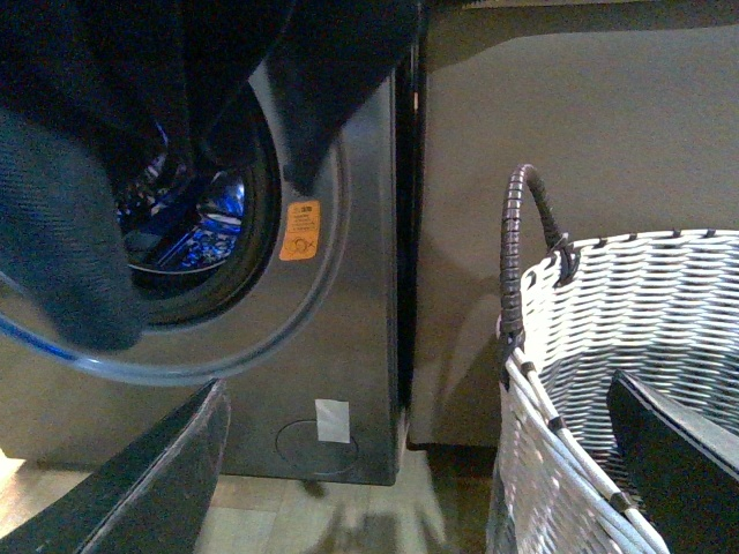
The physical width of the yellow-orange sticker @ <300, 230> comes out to 3.4 centimeters.
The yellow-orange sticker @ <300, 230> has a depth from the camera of 45.6 centimeters.
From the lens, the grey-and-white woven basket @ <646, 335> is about 45.6 centimeters away.
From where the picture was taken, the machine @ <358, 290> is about 48.0 centimeters away.
